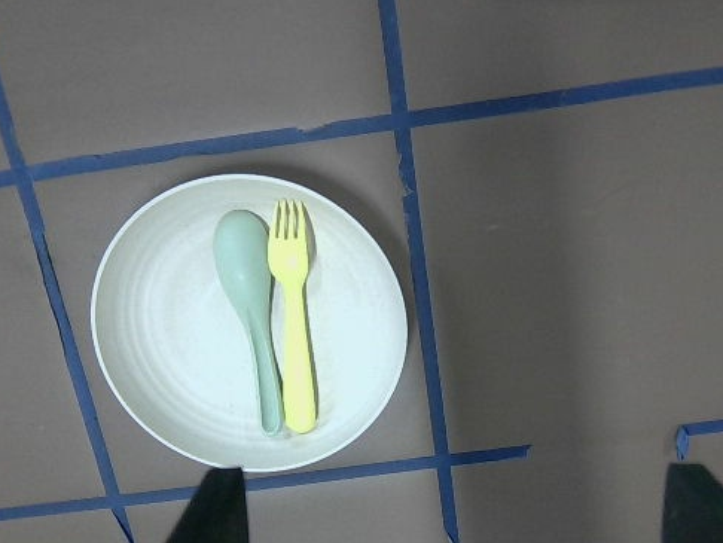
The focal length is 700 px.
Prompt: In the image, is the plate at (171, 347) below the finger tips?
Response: no

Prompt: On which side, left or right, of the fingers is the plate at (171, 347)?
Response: left

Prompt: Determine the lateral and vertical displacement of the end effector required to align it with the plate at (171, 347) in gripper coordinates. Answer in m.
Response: left: 0.174 metres / down: 0.046 metres

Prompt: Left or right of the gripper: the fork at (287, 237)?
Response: left

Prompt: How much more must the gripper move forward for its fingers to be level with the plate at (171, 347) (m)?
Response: about 0.302 metres

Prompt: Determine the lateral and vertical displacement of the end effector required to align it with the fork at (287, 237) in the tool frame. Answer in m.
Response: left: 0.090 metres / up: 0.030 metres

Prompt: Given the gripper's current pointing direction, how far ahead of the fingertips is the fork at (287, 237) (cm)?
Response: about 28.4 centimetres

